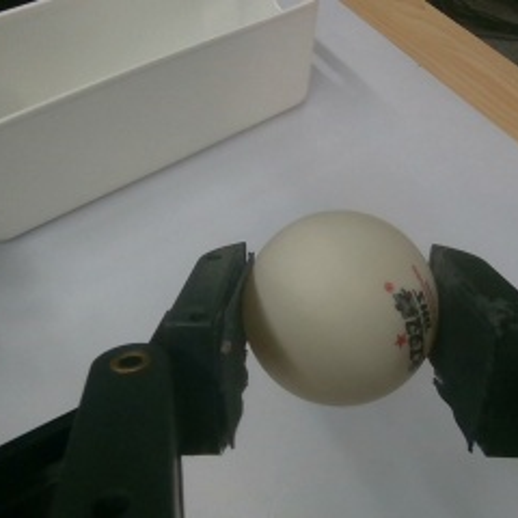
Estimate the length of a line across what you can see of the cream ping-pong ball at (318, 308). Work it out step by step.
Actual size ≈ 3.6 cm
Opposite edges: (244, 308), (437, 308)
Apparent size = 437 − 244 = 193 px
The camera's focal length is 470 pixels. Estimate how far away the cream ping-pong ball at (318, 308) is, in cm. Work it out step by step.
Depth = focal length × actual size ÷ apparent size = 470 × 3.6 ÷ 193 = 8.8 cm
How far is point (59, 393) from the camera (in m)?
0.268
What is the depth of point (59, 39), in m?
0.320
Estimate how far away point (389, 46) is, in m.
0.426
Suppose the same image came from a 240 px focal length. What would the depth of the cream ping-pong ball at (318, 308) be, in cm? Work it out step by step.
Depth = focal length × actual size ÷ apparent size = 240 × 3.6 ÷ 193 = 4.5 cm
